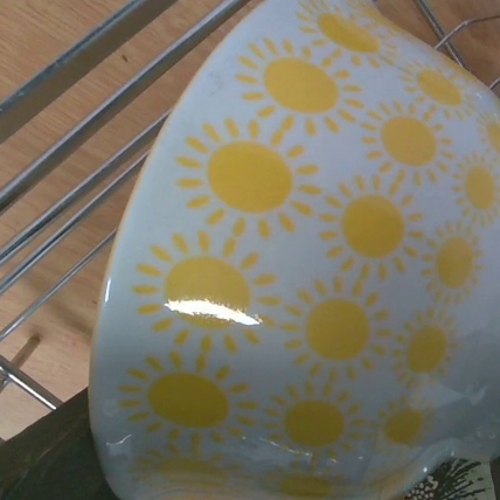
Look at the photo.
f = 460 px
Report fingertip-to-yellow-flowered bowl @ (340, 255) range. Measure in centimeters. It measures 4.0 centimeters.
